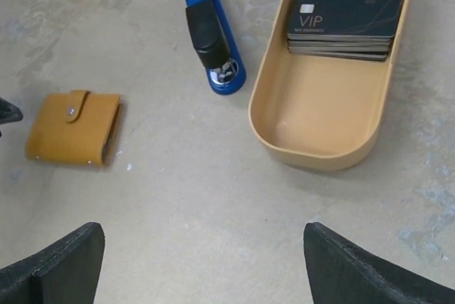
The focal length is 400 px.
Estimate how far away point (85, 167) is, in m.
0.424
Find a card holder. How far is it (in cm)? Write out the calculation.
Location: (71, 139)
Endpoints: (68, 163), (78, 90)
Span in pixels = √((78 − 68)² + (163 − 90)²) = 74 px
True span ≈ 8.1 cm
Depth = focal length × true span / span in pixels = 400 × 8.1 / 74 = 43.8 cm
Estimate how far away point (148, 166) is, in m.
0.397
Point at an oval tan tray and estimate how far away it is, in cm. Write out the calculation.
Location: (320, 95)
Endpoints: (269, 44), (391, 73)
Span in pixels = √((391 − 269)² + (73 − 44)²) = 125 px
True span ≈ 10.5 cm
Depth = focal length × true span / span in pixels = 400 × 10.5 / 125 = 33.6 cm
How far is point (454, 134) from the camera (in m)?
0.307
